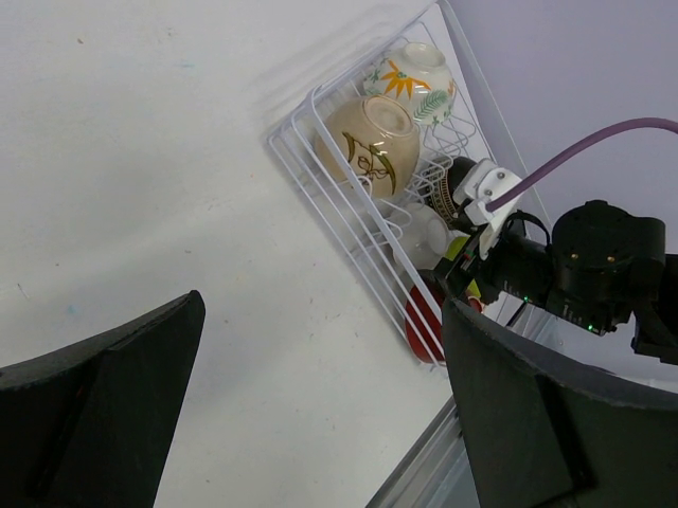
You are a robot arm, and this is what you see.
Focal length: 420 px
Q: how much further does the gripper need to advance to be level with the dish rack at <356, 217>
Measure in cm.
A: About 29.4 centimeters.
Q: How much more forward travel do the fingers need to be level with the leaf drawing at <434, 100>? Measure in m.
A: About 0.376 meters.
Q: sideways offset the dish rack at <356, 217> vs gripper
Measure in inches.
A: 1.0 inches to the right.
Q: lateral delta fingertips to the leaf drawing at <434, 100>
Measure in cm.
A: 11.6 centimeters to the right.
